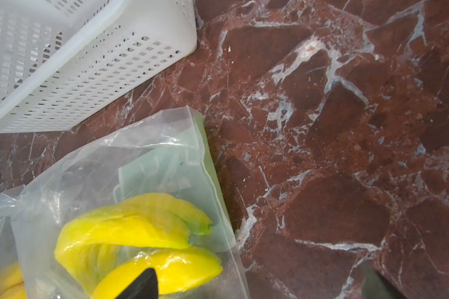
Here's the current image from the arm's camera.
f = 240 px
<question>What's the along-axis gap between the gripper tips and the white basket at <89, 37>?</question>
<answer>127mm.</answer>
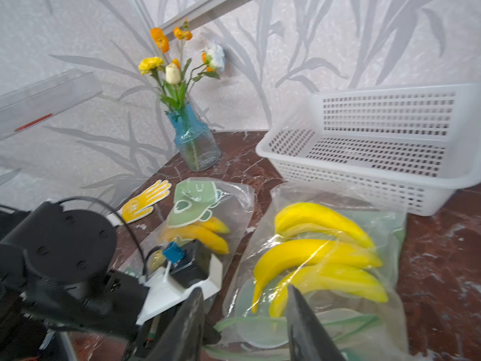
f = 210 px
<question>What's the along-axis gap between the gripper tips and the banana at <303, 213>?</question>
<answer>218mm.</answer>
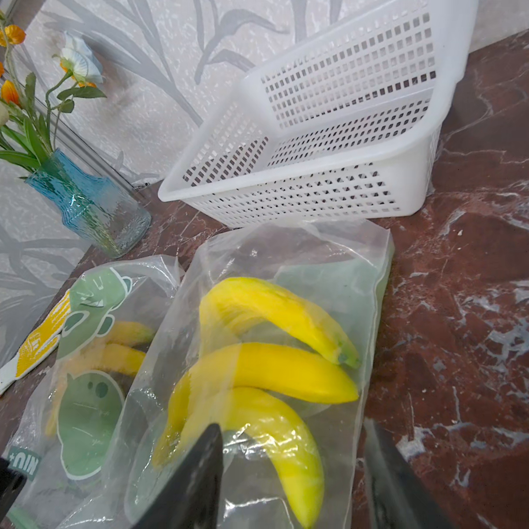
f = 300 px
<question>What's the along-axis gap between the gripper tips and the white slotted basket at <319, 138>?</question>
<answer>425mm.</answer>
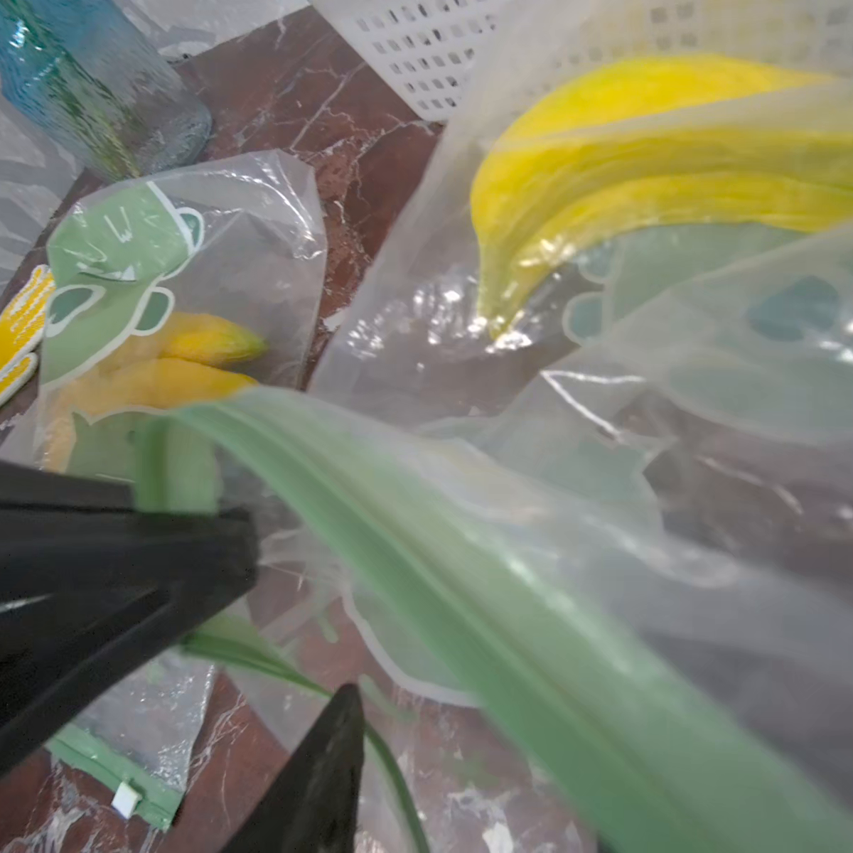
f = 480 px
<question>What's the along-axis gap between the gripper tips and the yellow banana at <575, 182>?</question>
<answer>140mm.</answer>
